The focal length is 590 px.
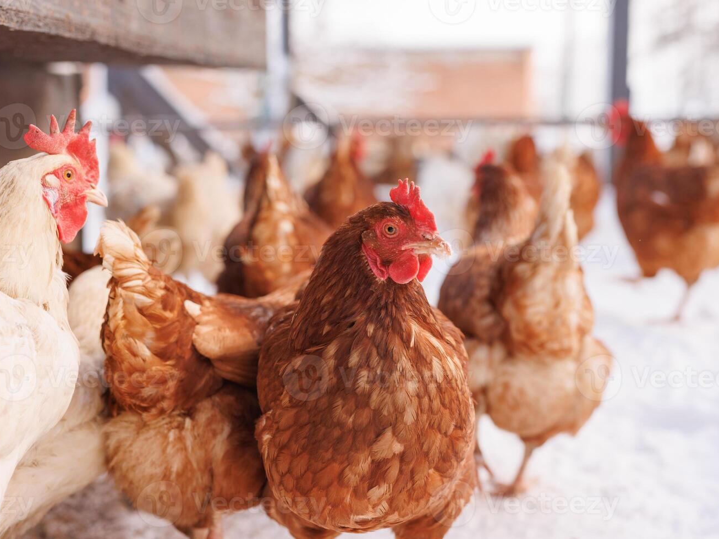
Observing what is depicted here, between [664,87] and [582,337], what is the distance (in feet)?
31.8

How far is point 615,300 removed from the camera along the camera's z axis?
192 inches

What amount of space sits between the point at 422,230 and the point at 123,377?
0.94 metres

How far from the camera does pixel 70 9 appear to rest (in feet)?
5.28

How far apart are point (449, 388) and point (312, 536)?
62cm

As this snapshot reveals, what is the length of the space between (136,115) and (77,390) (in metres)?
5.78

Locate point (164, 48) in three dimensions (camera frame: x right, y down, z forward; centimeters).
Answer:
(-76, -87, 228)

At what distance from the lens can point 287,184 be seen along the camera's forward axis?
115 inches

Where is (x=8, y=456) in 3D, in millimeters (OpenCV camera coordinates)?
(-773, 411, 1273)

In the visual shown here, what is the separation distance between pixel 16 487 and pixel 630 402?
286cm

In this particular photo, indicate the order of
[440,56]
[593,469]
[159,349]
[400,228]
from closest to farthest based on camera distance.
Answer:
1. [400,228]
2. [159,349]
3. [593,469]
4. [440,56]

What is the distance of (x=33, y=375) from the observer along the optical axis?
1256 millimetres

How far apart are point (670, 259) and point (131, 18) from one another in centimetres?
402

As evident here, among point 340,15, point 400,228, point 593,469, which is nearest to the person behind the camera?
point 400,228

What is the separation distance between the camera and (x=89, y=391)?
5.86ft

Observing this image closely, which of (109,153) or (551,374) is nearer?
(551,374)

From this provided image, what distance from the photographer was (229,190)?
4.99 meters

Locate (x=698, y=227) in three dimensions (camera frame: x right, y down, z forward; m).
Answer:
(2.45, -0.30, 4.31)

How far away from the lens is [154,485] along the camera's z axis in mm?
1746

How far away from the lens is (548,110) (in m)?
14.8

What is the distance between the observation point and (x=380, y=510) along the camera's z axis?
1.43m

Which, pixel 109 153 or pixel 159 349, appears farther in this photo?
pixel 109 153

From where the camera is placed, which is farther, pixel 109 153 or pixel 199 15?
pixel 109 153
